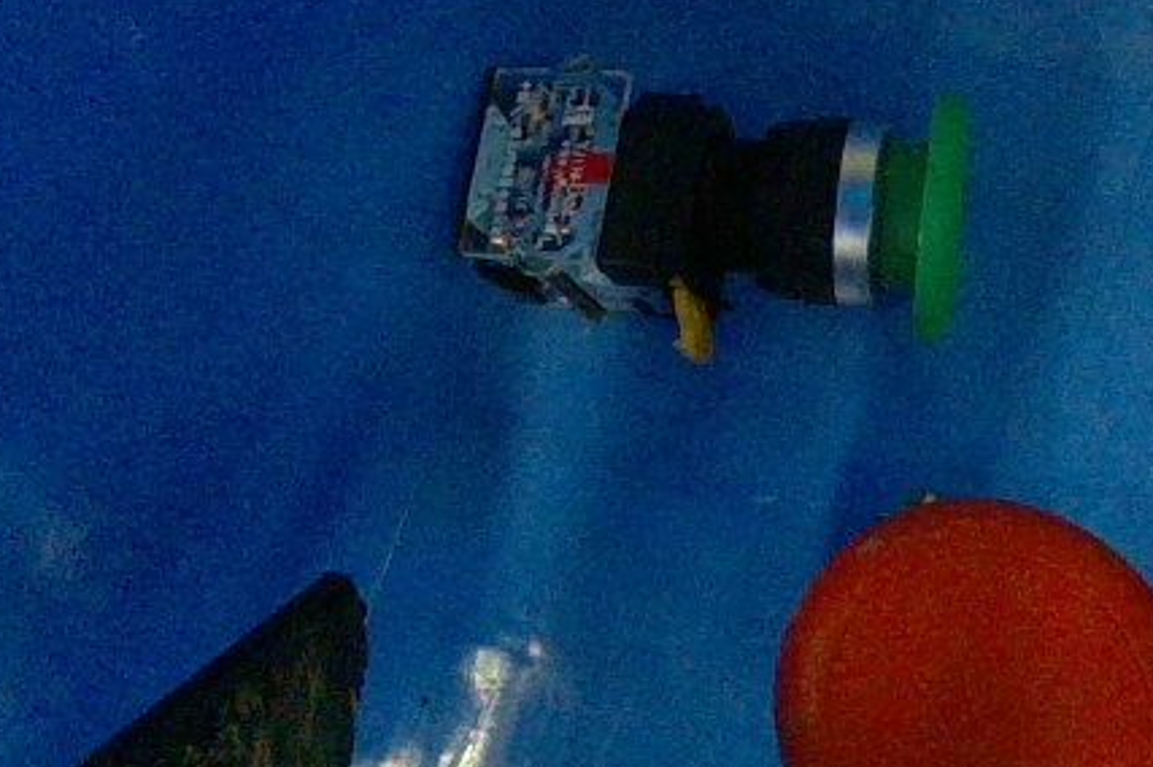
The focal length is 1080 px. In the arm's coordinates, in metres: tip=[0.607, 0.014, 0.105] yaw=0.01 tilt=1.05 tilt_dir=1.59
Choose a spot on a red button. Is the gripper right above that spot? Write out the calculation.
Red button: pixel (989, 714)
Where the gripper would land: (803, 563)
Error right in the picture ≈ 0.015 m
Error up in the picture ≈ -0.015 m
Picture right, in the arm's axes = (cos(yaw), sin(yaw)) = (cos(0.01), sin(0.01)) = (1.000, 0.010)
Picture up, in the arm's axes = (-sin(yaw), cos(yaw)) = (-0.010, 1.000)
Move = error right * picture right + error up * picture up = 0.015 * (1.000, 0.010) + (-0.015) * (-0.010, 1.000) = (0.015, -0.015) m
Goal = tip + move = (0.607, 0.014) + (0.015, -0.015) = (0.622, -0.001) m
Distance to move = sqrt(0.015^2 + (-0.015)^2) = 0.021 m
Lined up (within 0.02 m)? 0.021 >= 0.02, so no
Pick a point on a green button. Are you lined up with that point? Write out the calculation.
Green button: pixel (722, 209)
Where the gripper would land: (803, 563)
Error right in the picture ≈ -0.006 m
Error up in the picture ≈ 0.072 m
Picture right, in the arm's axes = (cos(yaw), sin(yaw)) = (cos(0.01), sin(0.01)) = (1.000, 0.010)
Picture up, in the arm's axes = (-sin(yaw), cos(yaw)) = (-0.010, 1.000)
Move = error right * picture right + error up * picture up = -0.006 * (1.000, 0.010) + 0.072 * (-0.010, 1.000) = (-0.007, 0.072) m
Goal = tip + move = (0.607, 0.014) + (-0.007, 0.072) = (0.600, 0.086) m
Distance to move = sqrt((-0.007)^2 + 0.072^2) = 0.072 m
Lined up (within 0.02 m)? 0.072 >= 0.02, so no
